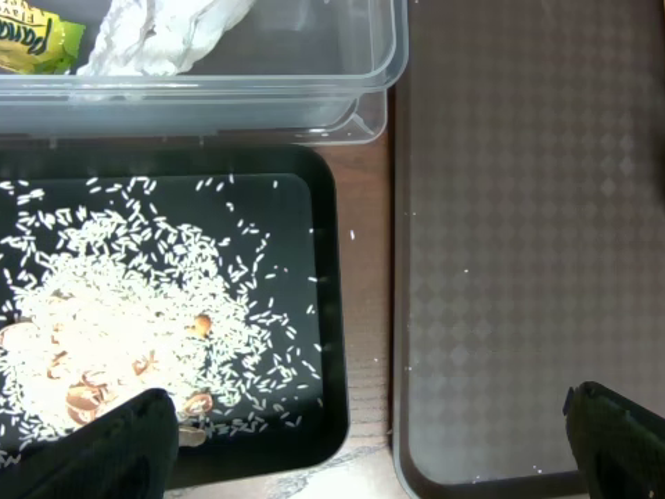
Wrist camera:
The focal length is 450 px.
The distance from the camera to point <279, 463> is 282 mm.
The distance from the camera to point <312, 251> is 300 mm.
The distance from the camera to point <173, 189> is 287 mm.
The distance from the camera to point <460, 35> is 318 mm.
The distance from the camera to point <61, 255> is 277 mm.
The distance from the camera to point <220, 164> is 290 mm.
